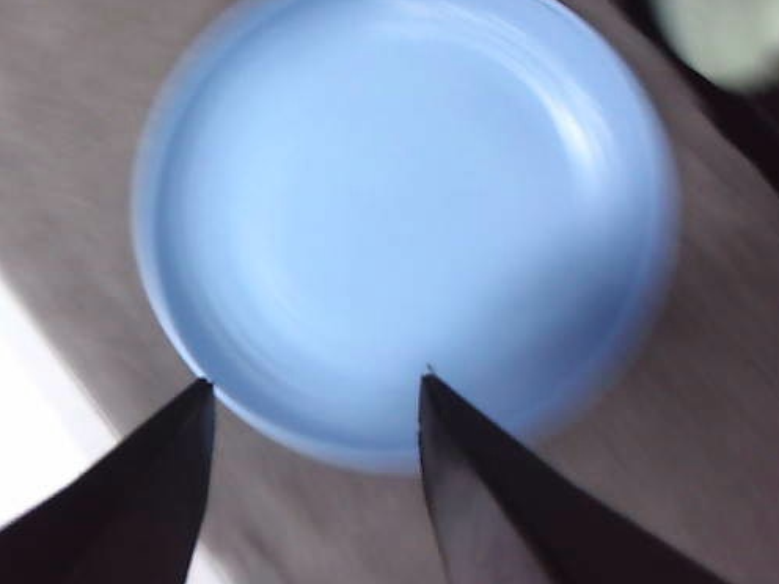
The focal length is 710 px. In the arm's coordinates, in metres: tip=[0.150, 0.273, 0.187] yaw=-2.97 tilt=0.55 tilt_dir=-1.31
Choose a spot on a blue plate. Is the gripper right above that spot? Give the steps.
Blue plate: at (402, 175)
Going straight down, the gripper lands at: (330, 376)
Gap right in the picture ~ 0.028 m
Gap up in the picture ~ 0.081 m
Picture right, in the arm's axes = (cos(yaw), sin(yaw)) = (cos(-2.97), sin(-2.97)) = (-0.985, -0.171)
Picture up, in the arm's axes = (-sin(yaw), cos(yaw)) = (0.171, -0.985)
Move = gap right * picture right + gap up * picture up = 0.028 * (-0.985, -0.171) + 0.081 * (0.171, -0.985) = (-0.014, -0.085) m
Target = tip + move = (0.150, 0.273) + (-0.014, -0.085) = (0.136, 0.188) m
Length of the move = sqrt((-0.014)**2 + (-0.085)**2) = 0.086 m
Lined up (within 0.02 m)? 0.086 >= 0.02, so no
